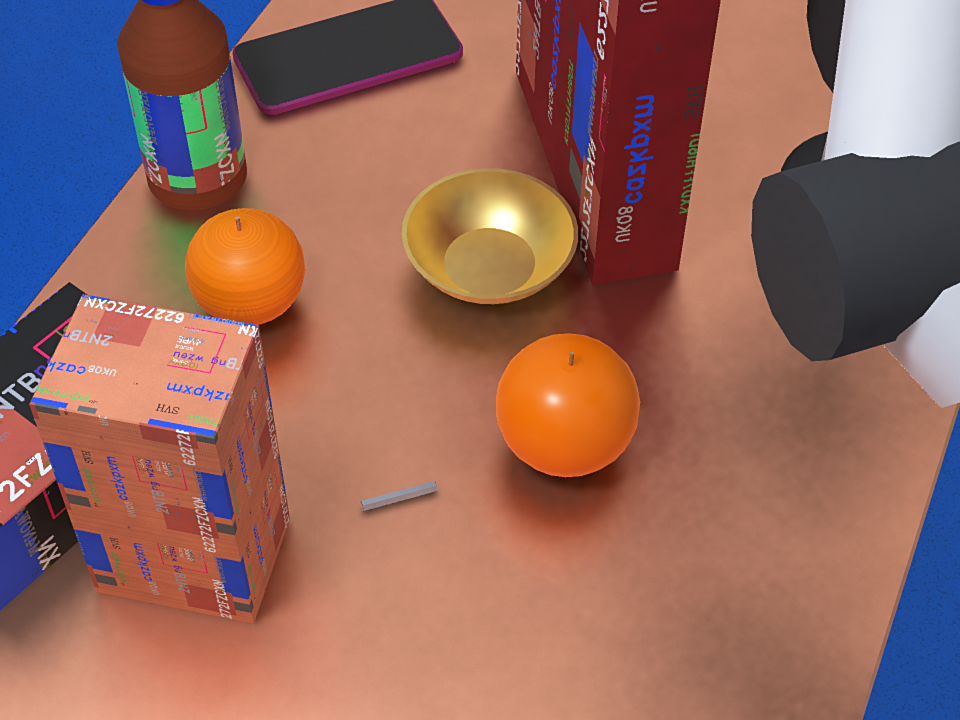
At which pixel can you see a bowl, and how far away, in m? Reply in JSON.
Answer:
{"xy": [490, 235], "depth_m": 1.028}

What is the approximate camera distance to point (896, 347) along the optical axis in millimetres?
713

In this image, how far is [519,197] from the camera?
3.371 ft

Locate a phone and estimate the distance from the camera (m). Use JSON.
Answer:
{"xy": [345, 54], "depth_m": 1.127}

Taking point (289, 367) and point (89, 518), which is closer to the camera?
point (89, 518)

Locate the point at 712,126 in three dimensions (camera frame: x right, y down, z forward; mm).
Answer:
(158, -158, 1096)

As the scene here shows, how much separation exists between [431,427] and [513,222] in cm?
16.4

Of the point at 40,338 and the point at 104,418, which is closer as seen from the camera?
the point at 104,418

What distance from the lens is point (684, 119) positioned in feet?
2.986

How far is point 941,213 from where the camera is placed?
0.681 m

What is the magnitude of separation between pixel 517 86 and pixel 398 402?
28.3cm

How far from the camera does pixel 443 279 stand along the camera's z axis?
100.0cm

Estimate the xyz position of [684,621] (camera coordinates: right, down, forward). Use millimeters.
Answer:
(109, 140, 862)

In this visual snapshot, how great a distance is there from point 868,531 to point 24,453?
18.12 inches

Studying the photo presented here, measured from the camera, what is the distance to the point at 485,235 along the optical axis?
1028 mm

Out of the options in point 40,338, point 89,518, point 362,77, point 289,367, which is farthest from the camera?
point 362,77

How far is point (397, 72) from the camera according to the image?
1.118 m

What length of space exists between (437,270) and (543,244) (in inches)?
2.74

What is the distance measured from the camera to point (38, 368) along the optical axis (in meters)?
0.886
